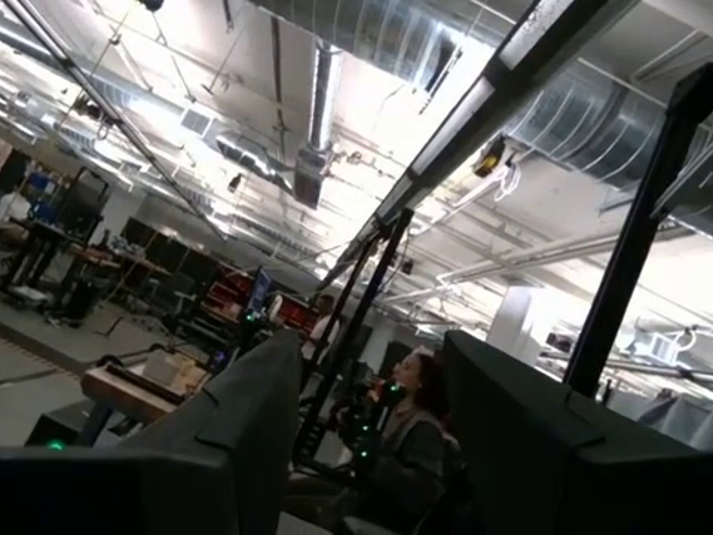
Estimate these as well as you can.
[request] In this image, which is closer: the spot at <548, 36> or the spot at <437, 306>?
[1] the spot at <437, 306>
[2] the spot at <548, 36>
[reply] 2
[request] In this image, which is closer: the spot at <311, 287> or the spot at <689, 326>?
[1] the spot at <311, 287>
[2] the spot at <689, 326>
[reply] 2
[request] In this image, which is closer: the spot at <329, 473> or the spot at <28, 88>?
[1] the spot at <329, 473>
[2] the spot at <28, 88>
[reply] 1
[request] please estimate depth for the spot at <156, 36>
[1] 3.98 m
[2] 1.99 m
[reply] 1
